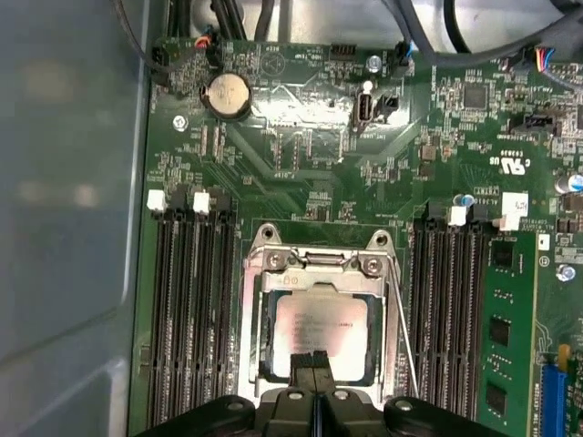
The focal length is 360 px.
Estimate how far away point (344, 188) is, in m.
0.178
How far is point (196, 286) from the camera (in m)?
0.174
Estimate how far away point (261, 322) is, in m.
0.173
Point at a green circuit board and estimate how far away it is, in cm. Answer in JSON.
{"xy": [294, 167], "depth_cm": 17.8}
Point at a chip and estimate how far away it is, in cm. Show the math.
Pixel: (475, 93)
Edges: (475, 85), (475, 108)
Size in pixels = 108 − 85 = 23 px
Physical size ≈ 1.2 cm
Depth = focal length × physical size / size in pixels = 360 × 1.2 / 23 = 18.8 cm
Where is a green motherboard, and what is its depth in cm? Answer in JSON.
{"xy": [483, 140], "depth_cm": 17.9}
